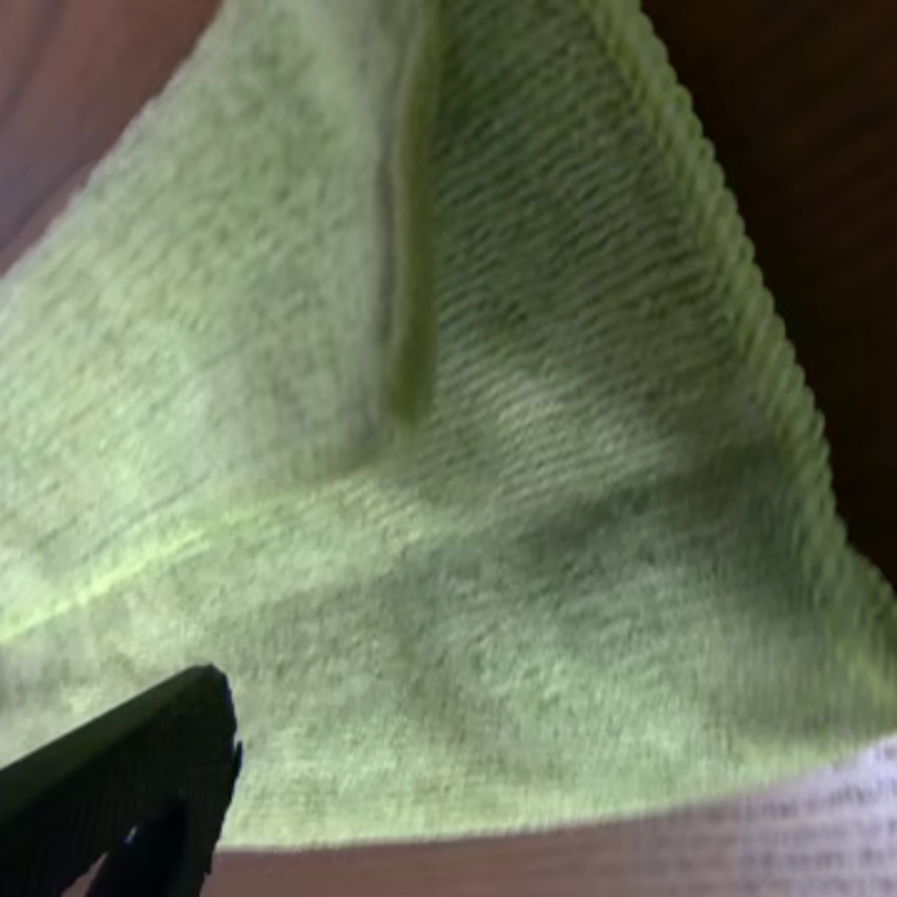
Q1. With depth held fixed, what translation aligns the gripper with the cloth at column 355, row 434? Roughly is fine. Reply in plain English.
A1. Shift 3 centimetres left and 2 centimetres up.

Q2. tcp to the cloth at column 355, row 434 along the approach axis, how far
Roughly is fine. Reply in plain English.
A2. Something like 4 centimetres.

